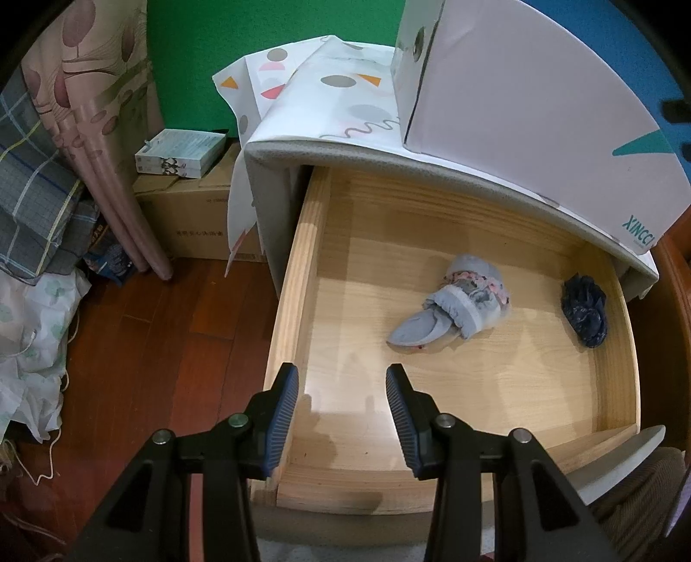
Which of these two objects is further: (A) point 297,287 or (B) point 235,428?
(A) point 297,287

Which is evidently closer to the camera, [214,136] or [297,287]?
[297,287]

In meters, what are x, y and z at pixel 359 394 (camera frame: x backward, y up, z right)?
(-0.216, -0.083, 0.016)

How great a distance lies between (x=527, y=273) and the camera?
29.1 cm

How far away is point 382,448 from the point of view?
19.7 centimetres

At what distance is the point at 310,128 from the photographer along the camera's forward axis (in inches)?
5.57

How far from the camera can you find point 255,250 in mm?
594

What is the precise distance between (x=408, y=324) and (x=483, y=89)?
189 mm

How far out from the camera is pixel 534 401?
0.22m

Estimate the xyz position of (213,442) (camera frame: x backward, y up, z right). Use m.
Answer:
(-0.064, -0.043, -0.038)

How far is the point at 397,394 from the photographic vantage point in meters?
0.09

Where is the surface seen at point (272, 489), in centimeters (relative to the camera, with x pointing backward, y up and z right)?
(-11.4, -10.5, -3.8)

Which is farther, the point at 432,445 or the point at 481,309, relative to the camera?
the point at 481,309

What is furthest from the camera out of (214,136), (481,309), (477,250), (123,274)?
(123,274)

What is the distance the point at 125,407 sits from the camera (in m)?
0.44

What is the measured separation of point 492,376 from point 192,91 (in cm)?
74.0

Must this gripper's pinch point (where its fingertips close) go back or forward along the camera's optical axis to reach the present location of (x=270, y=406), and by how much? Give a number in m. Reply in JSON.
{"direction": "back", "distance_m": 0.047}

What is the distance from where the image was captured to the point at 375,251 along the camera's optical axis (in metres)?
0.28

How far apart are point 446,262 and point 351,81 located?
0.719 ft

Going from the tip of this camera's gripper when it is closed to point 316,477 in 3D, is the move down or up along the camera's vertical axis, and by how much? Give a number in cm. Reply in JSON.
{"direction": "down", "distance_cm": 8.7}

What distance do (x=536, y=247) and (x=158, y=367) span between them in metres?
0.78

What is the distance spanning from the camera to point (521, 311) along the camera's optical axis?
266 millimetres

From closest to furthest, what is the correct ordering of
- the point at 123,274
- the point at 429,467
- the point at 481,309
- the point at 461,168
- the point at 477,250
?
the point at 429,467
the point at 461,168
the point at 481,309
the point at 477,250
the point at 123,274

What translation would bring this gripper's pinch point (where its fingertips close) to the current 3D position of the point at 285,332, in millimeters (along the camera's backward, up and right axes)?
(-24, 14, -33)

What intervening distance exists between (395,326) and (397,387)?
5.97 inches

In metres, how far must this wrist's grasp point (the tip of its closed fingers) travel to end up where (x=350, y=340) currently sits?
0.11

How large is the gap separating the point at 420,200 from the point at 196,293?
1.799 feet
